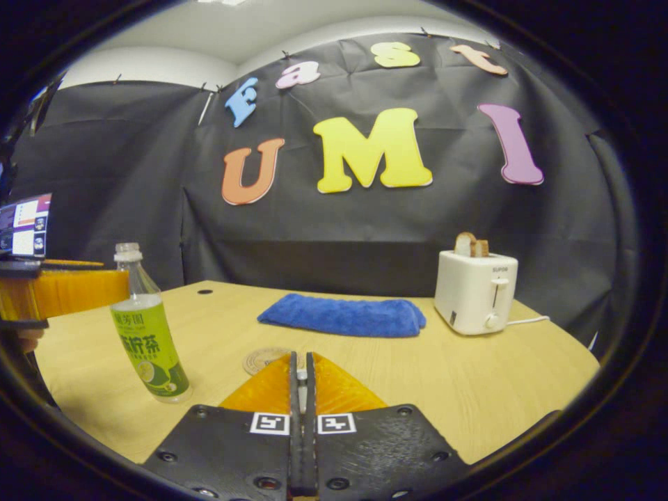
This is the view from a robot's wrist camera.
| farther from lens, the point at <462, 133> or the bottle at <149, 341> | point at <462, 133> |
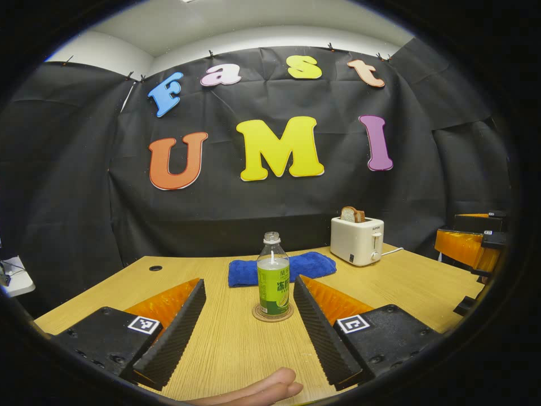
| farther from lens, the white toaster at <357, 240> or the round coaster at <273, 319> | white toaster |
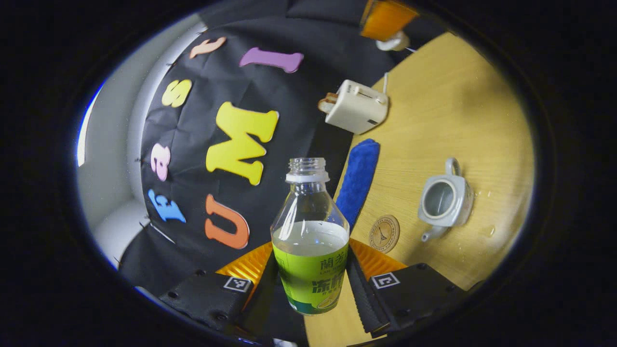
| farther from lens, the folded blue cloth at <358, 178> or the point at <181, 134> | point at <181, 134> |
